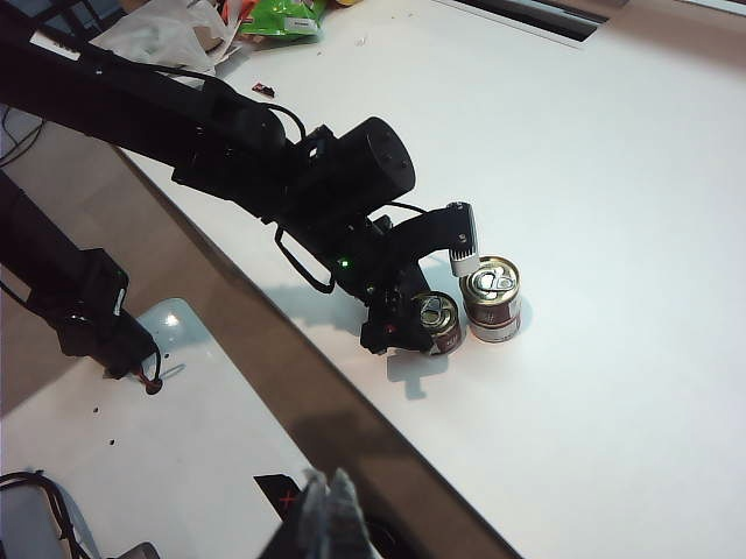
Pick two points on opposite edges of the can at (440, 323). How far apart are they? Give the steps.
Physical span ≈ 6.1 cm
Edges: (432, 291), (448, 351)
Apparent span = √((448 − 432)² + (351 − 291)²) = 62 px
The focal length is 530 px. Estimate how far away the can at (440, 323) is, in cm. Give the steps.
Depth = focal length × physical span / apparent span = 530 × 6.1 / 62 = 52.1 cm
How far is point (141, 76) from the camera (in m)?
0.341
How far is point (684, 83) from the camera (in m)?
0.659
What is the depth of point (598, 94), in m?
0.683
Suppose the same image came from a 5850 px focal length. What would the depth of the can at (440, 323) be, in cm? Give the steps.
Depth = focal length × physical span / apparent span = 5850 × 6.1 / 62 = 575.6 cm
